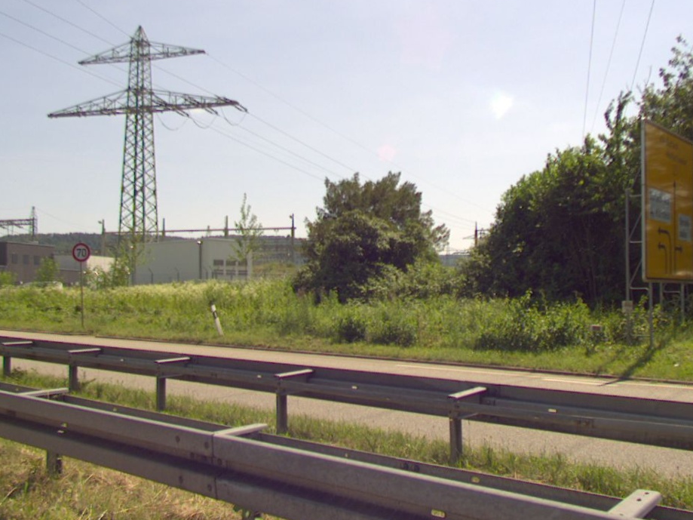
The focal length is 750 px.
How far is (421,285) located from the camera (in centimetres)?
2909

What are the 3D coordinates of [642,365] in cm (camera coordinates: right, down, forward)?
(594, 207, 1520)

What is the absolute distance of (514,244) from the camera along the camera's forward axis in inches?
1070

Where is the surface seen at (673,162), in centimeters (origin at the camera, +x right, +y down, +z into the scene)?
(754, -217, 1748)

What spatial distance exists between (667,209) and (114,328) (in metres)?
19.9

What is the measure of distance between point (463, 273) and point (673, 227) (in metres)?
11.6

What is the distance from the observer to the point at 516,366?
53.5 feet

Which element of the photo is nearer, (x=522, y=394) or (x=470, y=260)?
(x=522, y=394)

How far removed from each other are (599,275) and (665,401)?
15.4 m

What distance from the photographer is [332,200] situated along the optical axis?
36.5m

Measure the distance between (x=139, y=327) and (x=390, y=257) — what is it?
35.2 feet

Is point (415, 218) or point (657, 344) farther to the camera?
point (415, 218)

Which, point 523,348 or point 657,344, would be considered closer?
point 657,344

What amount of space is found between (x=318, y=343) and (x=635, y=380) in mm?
9206

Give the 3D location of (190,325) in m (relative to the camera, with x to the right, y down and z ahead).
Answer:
(-5.37, 2.19, 25.69)

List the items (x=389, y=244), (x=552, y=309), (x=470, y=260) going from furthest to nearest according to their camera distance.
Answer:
(x=389, y=244) → (x=470, y=260) → (x=552, y=309)

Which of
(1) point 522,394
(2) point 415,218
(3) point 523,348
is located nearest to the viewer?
(1) point 522,394

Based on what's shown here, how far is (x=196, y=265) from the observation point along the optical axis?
144ft

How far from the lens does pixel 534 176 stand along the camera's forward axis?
27555 mm

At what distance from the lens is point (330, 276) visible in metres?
31.1

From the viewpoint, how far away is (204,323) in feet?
87.6

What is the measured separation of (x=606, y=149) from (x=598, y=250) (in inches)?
133

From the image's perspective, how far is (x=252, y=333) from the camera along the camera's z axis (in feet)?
76.8
